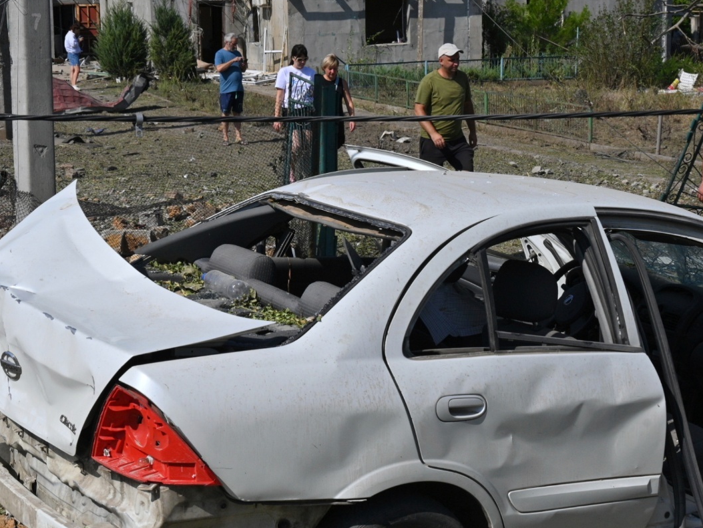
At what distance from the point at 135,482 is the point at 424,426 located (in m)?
0.87

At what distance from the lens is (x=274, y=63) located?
30.6m

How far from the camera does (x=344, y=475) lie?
3356 millimetres

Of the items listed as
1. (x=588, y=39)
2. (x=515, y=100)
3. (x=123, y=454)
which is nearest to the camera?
(x=123, y=454)

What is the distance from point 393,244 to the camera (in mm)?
3772

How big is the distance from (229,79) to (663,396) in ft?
48.7

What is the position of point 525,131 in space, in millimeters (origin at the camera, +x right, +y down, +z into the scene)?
(3076, -2362, 20724)

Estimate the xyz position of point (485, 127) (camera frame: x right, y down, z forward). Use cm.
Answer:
(240, -245, 2097)

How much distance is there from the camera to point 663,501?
4.04m

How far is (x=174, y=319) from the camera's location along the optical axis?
3.48m

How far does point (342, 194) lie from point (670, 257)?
2.63 metres

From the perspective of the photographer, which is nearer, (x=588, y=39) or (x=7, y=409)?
(x=7, y=409)

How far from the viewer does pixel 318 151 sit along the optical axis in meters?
8.39

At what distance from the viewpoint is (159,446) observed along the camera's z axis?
3153 mm

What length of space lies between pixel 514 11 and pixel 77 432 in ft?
102

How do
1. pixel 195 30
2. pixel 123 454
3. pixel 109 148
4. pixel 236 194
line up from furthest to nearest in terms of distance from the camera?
pixel 195 30
pixel 109 148
pixel 236 194
pixel 123 454

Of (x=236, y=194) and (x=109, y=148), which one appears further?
(x=109, y=148)

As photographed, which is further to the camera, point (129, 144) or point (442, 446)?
point (129, 144)

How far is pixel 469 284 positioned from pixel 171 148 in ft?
41.7

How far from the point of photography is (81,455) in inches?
133

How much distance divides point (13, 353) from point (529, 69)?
25.4m

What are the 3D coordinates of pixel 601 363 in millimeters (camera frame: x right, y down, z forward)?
(812, 323, 3857)

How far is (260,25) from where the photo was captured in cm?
3172
